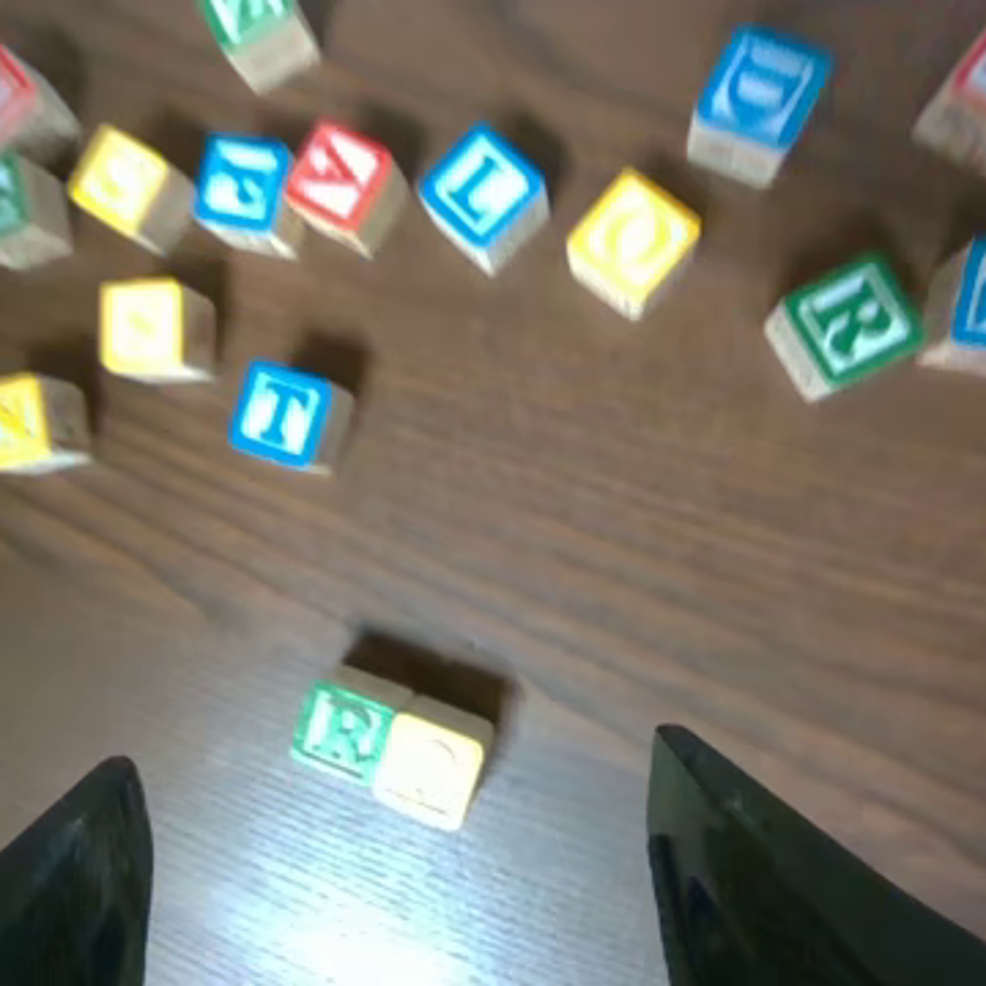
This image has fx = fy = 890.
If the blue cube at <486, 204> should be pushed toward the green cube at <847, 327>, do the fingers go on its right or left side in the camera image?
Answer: Left
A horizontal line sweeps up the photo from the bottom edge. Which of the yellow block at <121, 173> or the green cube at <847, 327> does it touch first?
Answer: The green cube
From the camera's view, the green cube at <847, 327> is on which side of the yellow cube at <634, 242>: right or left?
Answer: Right
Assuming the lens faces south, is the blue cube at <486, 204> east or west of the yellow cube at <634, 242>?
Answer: East
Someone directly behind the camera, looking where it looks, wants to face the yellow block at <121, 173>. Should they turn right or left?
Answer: Left
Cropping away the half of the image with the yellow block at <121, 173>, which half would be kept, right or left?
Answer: Right
